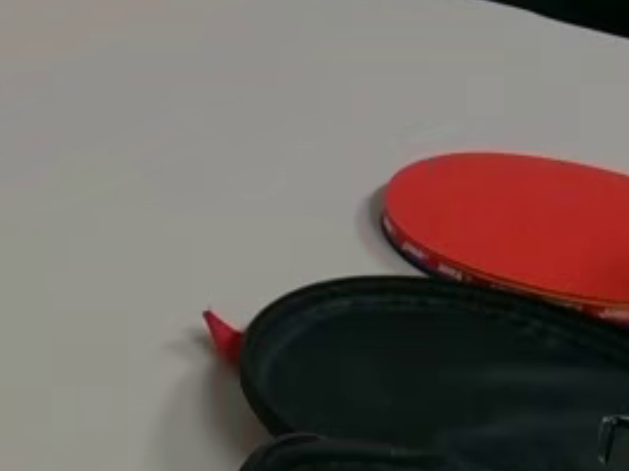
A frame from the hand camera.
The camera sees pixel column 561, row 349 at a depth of 0.332 meters.
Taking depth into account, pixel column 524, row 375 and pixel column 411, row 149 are 0.197 meters apart.
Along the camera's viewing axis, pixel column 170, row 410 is 0.279 meters out.
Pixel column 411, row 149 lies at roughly 0.488 meters from the camera.
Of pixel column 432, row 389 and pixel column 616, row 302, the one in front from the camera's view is pixel column 432, row 389.
